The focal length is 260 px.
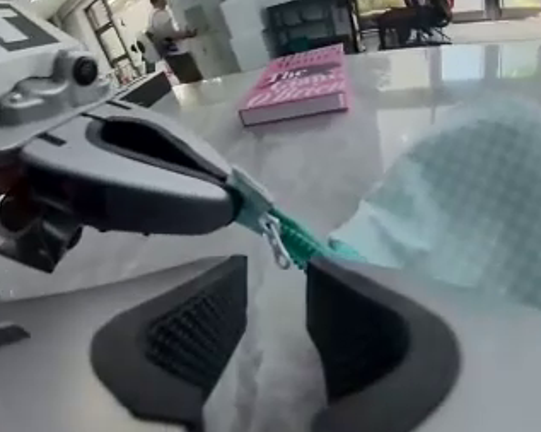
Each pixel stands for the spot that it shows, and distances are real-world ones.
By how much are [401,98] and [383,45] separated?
2598 millimetres

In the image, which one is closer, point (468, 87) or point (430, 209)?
point (430, 209)

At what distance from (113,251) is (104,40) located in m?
6.029

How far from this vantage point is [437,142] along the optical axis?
0.147m

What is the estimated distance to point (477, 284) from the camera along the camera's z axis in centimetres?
12.5

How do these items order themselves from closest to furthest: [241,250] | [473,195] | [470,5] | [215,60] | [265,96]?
[473,195], [241,250], [265,96], [470,5], [215,60]

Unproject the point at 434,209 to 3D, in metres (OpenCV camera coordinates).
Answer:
(0.102, 0.001, 0.148)

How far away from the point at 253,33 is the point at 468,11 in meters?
2.719

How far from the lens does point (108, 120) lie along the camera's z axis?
0.416ft

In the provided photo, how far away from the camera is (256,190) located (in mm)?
126

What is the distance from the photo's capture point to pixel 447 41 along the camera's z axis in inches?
68.02

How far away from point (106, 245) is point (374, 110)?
1.237 ft

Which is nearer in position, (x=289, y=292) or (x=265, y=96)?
(x=289, y=292)

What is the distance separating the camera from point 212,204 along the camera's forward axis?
115 millimetres

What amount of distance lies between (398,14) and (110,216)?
261.6cm

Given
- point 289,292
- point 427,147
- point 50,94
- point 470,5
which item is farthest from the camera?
point 470,5

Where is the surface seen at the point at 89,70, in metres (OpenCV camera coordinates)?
(-0.110, -0.078, 0.117)

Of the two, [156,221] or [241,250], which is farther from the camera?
[241,250]

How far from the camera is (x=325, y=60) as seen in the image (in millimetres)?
392

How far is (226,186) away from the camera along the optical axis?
123 millimetres

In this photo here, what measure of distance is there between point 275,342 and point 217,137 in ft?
1.010

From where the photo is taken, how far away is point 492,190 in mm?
123

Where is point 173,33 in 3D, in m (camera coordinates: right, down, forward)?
(-1.303, -2.241, 2.592)
